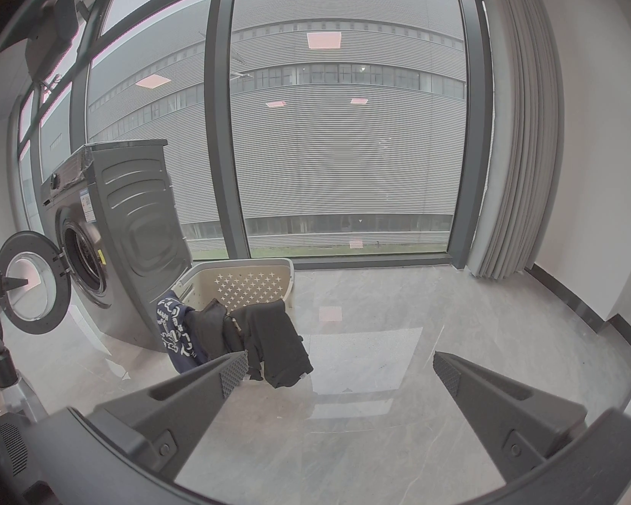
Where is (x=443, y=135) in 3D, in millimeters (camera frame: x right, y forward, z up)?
(740, 921, 707)

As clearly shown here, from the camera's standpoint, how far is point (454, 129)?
896mm

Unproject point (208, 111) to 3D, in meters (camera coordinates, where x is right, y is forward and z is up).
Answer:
(-0.562, 0.820, 0.714)

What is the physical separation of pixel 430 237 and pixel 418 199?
0.295 metres

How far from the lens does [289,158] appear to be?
3.461 ft

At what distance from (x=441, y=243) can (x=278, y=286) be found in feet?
3.900

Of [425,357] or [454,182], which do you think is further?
[454,182]

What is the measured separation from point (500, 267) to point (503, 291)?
154 mm

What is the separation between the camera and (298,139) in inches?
39.52

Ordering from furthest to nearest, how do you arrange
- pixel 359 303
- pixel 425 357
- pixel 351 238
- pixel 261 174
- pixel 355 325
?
pixel 351 238 > pixel 261 174 > pixel 359 303 > pixel 355 325 > pixel 425 357

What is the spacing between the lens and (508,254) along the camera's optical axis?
2.907 feet

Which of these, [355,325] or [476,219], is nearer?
[355,325]

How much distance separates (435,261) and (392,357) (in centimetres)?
85.8

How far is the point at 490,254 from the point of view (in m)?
0.915

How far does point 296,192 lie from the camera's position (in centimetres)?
114.9

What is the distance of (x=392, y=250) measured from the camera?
1304mm

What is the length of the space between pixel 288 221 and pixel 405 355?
0.975 metres

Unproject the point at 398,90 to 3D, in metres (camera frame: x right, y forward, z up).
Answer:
(0.432, 0.834, 0.896)

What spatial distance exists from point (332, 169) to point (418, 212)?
0.615 m

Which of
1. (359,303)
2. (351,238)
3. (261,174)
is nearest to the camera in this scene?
(359,303)

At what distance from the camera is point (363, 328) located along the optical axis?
807 mm

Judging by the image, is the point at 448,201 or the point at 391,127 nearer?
the point at 391,127

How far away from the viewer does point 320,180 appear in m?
1.108
